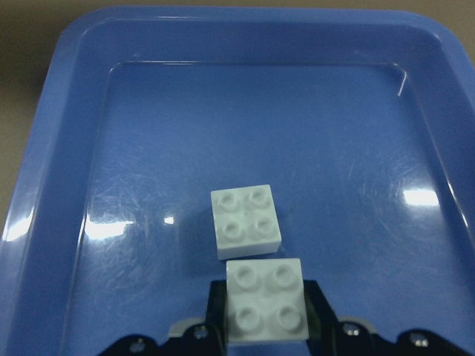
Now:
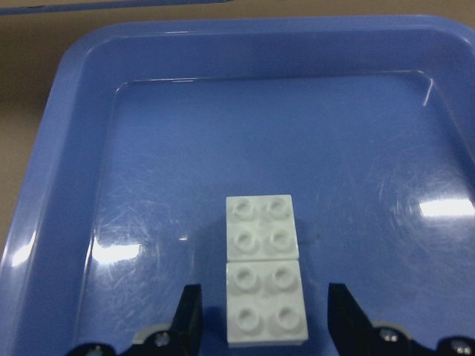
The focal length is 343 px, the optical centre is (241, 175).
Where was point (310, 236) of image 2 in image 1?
[284, 210]
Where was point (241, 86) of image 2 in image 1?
[229, 71]
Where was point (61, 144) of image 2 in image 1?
[59, 120]
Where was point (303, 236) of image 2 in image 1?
[278, 210]
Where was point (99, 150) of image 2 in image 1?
[93, 127]
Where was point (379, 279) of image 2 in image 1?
[342, 249]
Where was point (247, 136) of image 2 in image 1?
[232, 119]
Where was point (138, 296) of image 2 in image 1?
[127, 258]
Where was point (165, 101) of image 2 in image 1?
[157, 82]
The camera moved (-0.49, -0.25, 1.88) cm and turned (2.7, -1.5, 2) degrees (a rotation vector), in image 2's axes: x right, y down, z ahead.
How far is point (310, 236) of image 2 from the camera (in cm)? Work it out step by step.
In image 1: (284, 210)
Lens distortion: small
With the camera's turn undone = (284, 210) rotated by (-2.7, 1.5, -2) degrees = (295, 225)
Disparity in x = 295 - 310 = -15 px
Pixels from centre = 295 - 241 = 54 px
Depth = (focal length × move right - pixels from centre × move ahead) / disparity = (343 × (-0.49) - 54 × 1.88) / (-15) = (-168.07 - 101.52) / (-15) = -269.59 / (-15) = 18.0 cm
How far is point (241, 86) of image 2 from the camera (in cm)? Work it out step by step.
In image 1: (229, 71)
Lens distortion: small
With the camera's turn undone = (229, 71) rotated by (-2.7, 1.5, -2) degrees = (235, 89)
Disparity in x = 235 - 241 = -6 px, too small to triangulate
Depth ≈ 23.6 cm
